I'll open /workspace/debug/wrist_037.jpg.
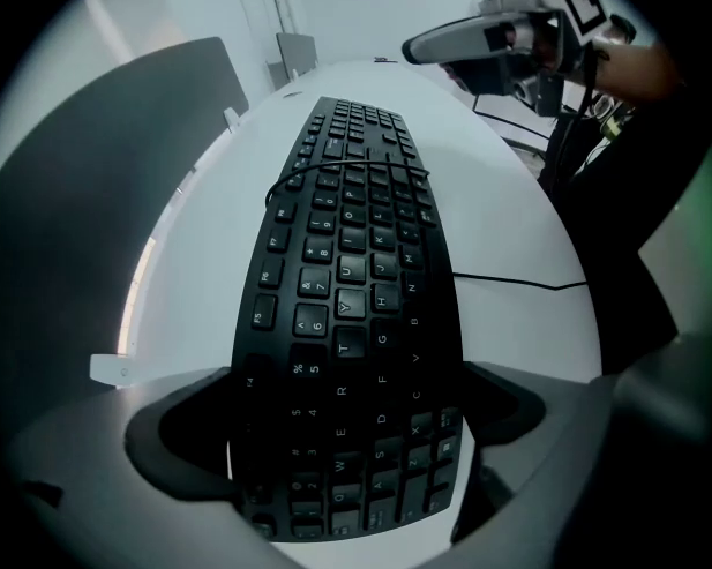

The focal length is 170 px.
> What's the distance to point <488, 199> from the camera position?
15.2 cm
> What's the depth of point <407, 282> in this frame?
11.2 cm
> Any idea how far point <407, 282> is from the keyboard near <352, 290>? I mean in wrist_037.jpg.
3.6 cm
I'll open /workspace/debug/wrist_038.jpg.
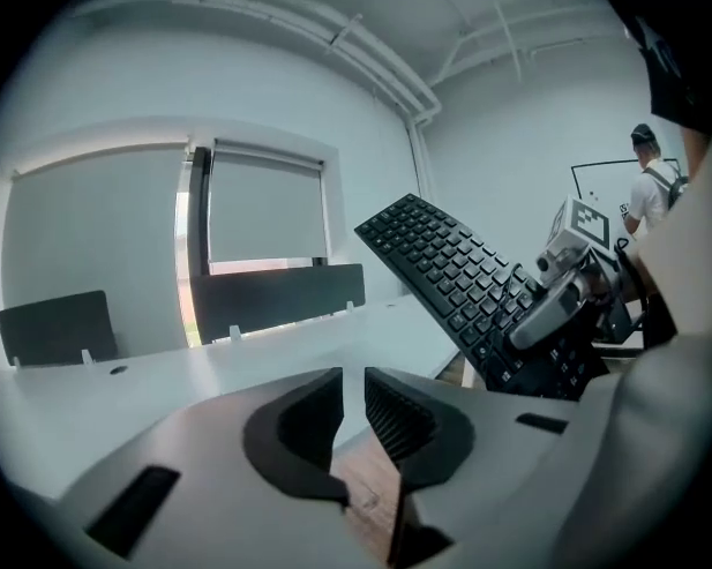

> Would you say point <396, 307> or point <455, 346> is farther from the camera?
point <396, 307>
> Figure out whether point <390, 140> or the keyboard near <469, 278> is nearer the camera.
the keyboard near <469, 278>
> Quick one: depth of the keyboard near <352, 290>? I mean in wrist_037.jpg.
10.9 cm
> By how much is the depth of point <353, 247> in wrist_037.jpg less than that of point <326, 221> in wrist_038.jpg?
98.9 cm
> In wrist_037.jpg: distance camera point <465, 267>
12.5 cm
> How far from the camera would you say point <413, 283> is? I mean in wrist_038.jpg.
19.1 cm
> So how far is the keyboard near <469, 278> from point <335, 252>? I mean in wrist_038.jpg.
96.3 cm
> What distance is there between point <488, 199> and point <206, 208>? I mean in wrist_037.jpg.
34.9 cm
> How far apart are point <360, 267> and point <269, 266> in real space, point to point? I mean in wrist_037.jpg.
5.9 cm
